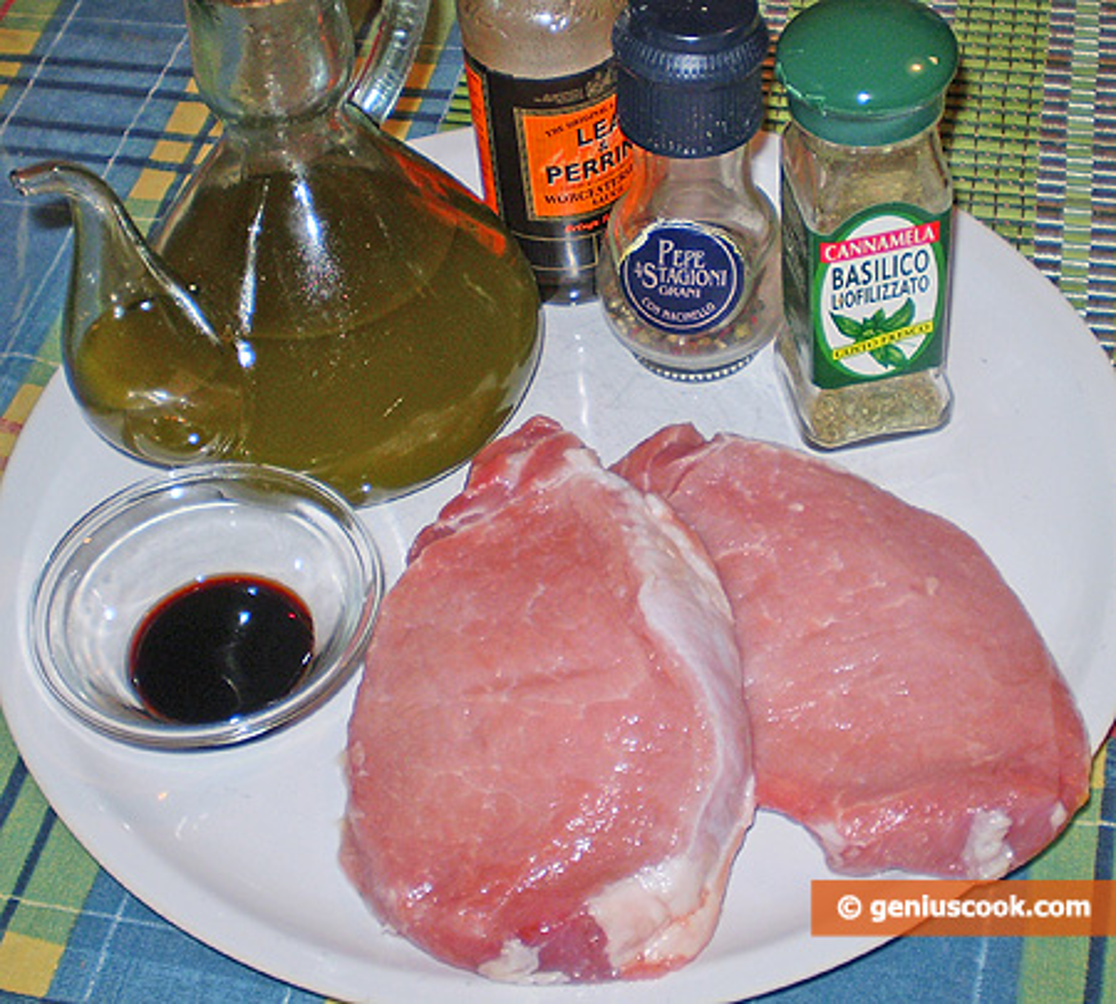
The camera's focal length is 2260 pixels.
I'd like the distance from the camera to the surface at (355, 444). Use cm. Roughly is fine.
=> Around 56 centimeters.
how far the small glass bowl at pixel (184, 556) from the raw pork steak at pixel (551, 727)
Use cm. Roughly is fine.
=> Roughly 12 centimeters.
Calculate the distance from the lea & perrins label at pixel (551, 162) to the cruet spout at pixel (137, 333). Use cm. Roughly is fine.
=> Best guess: 12 centimeters.
